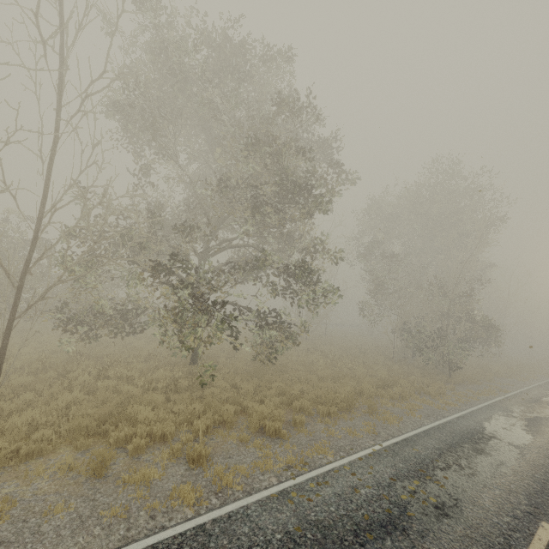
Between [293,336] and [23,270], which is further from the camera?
[293,336]

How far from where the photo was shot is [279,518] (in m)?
5.11

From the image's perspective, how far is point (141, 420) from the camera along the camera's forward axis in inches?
311

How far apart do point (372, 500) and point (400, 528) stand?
0.76 meters

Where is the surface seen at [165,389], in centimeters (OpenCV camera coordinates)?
(-432, 456, 1093)

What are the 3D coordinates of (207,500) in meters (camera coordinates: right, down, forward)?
(-1.36, 4.58, 5.56)

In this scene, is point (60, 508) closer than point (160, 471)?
Yes

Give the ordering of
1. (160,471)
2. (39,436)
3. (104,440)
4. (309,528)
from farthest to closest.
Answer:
(104,440) → (39,436) → (160,471) → (309,528)

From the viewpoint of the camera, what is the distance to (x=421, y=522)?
5.36 metres

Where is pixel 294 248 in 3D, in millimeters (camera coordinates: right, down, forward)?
(1037, -1346, 14125)

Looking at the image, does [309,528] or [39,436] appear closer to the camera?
[309,528]

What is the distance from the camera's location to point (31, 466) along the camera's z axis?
596 cm

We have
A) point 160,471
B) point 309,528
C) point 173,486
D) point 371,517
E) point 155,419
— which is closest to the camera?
point 309,528

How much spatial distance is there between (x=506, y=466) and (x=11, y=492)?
12.1 metres

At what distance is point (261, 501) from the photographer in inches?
217

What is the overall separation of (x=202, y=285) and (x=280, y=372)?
7489 millimetres

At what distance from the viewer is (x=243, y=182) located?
11523 mm

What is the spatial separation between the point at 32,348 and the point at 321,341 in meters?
22.0

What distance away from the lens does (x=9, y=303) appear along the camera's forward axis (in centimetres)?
1650

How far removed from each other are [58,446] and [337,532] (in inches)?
271

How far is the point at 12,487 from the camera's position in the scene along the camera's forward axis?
530 cm
